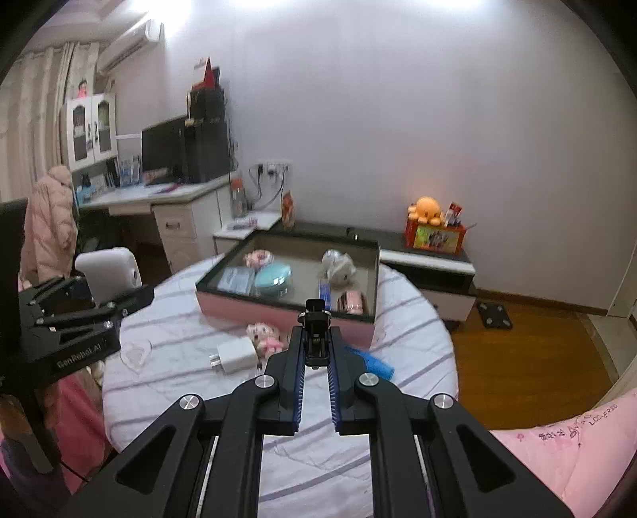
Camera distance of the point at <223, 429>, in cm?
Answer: Depth: 5.1 cm.
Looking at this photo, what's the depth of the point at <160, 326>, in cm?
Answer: 34.8 cm.
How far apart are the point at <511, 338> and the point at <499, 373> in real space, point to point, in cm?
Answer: It comes to 35.5 cm.
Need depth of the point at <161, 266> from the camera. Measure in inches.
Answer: I'd say 74.4 in.
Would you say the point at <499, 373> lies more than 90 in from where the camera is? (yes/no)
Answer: No.
